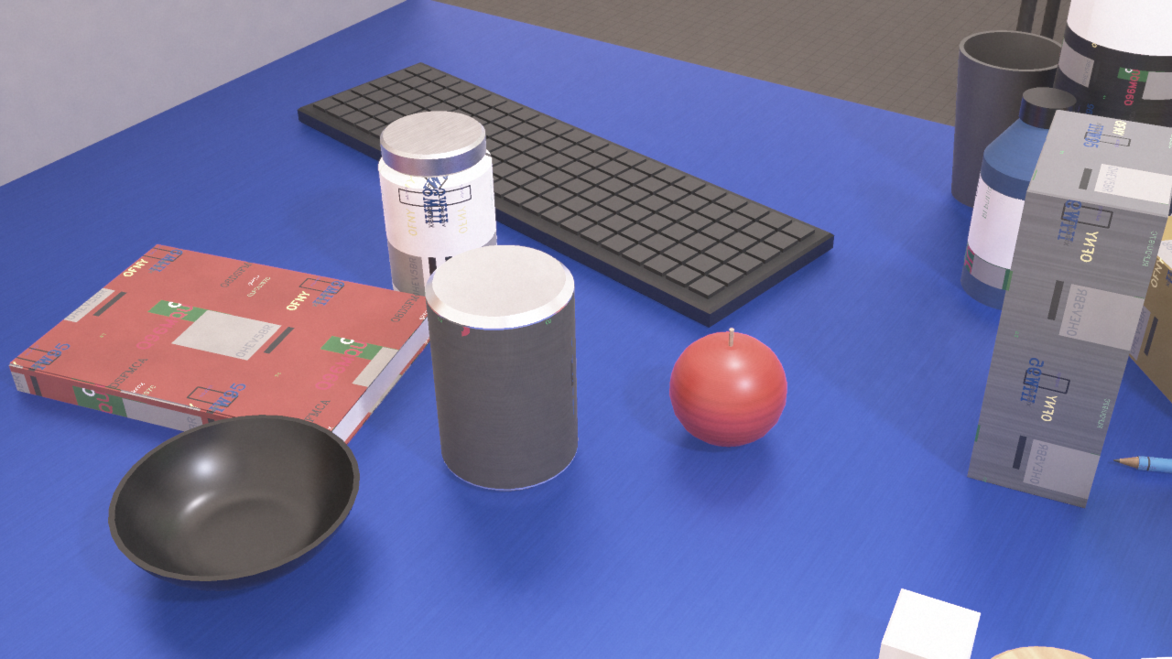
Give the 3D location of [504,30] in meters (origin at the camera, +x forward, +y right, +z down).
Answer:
(1.189, -0.076, -0.282)

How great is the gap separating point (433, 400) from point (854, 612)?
269 millimetres

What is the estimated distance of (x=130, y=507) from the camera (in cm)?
61.5

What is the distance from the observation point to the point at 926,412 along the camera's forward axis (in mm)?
707

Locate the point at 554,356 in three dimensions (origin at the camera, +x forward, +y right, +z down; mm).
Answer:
(618, -15, 13)

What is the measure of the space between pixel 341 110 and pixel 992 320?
529mm

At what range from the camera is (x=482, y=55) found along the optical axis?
1.140m

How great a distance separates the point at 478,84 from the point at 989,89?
44.2cm

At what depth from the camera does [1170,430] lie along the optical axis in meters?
0.691

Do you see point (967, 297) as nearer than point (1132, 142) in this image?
No

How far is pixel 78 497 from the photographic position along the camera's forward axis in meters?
0.658

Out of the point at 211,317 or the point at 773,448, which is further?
the point at 211,317

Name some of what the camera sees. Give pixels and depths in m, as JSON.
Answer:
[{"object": "jar", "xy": [434, 193], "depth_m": 0.741}, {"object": "bowl", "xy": [234, 502], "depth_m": 0.648}]

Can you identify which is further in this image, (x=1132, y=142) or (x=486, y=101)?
(x=486, y=101)

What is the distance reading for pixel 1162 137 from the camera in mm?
605

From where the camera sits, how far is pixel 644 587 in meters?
0.600

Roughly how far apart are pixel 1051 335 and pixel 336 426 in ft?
1.207

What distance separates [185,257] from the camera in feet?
2.687
